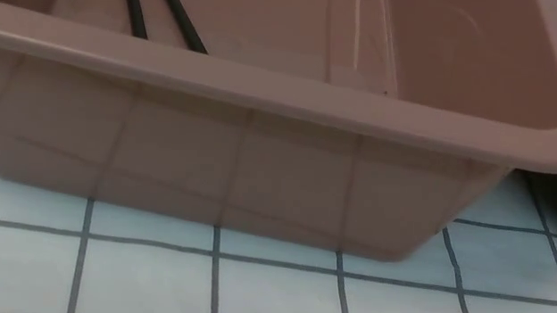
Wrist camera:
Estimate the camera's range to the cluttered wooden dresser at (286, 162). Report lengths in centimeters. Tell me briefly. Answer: I'd need a view that shows the cluttered wooden dresser, and this one doesn't.
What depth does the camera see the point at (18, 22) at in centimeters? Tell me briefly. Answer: 21.5 cm from the camera.
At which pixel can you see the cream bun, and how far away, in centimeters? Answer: I can't tell, because I don't see any cream bun.
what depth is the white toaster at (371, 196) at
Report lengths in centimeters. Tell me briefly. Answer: There isn't a white toaster in this view.
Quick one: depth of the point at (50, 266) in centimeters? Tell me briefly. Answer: It's about 26.8 cm away.
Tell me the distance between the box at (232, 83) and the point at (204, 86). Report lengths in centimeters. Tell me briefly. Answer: Approximately 0.8 cm.
